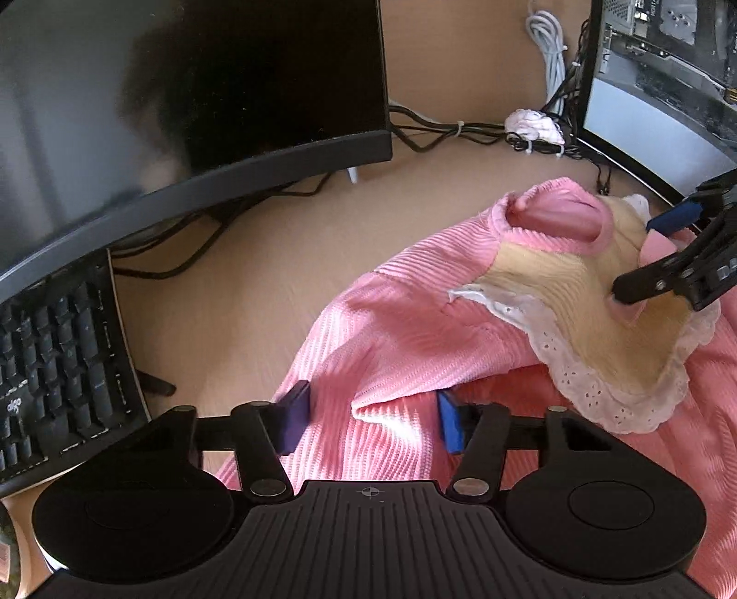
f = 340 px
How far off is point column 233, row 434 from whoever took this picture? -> 7.7 cm
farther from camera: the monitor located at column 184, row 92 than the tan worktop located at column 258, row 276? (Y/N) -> N
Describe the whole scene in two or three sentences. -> A pink ribbed garment with a tan, lace-edged section lies on a tan surface, with a black gripper in the foreground and another dark gripper reaching in from the right. A black screen and a keyboard are on the left, and cables run along the back. Part of another dark-framed device with exposed hardware shows at the upper right.
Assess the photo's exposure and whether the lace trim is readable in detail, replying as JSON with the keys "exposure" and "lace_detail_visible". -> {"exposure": "adequate", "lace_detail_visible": true}
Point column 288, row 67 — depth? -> 12.5 cm
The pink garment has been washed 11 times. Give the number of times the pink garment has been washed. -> 11 times
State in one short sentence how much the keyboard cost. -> The photo doesn't show what the keyboard cost, so I can't tell.
